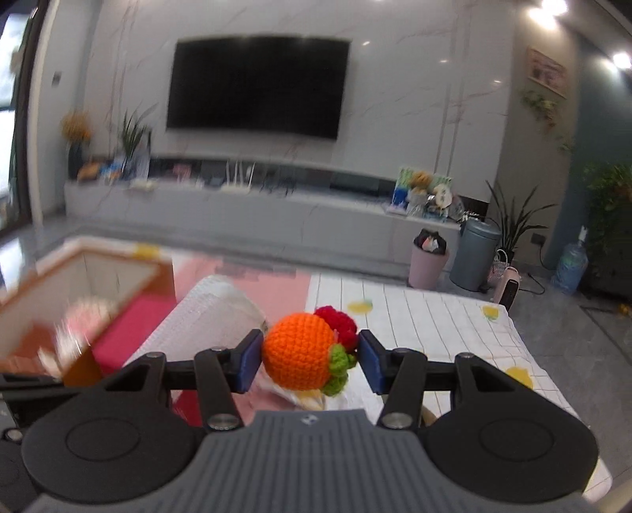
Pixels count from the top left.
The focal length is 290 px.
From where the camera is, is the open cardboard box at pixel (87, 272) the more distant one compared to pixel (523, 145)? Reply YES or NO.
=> NO
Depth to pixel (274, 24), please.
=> About 1.47 meters
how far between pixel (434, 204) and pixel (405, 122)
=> About 0.57 meters
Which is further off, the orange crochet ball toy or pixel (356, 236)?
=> Pixel (356, 236)
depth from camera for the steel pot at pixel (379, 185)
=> Not in the image
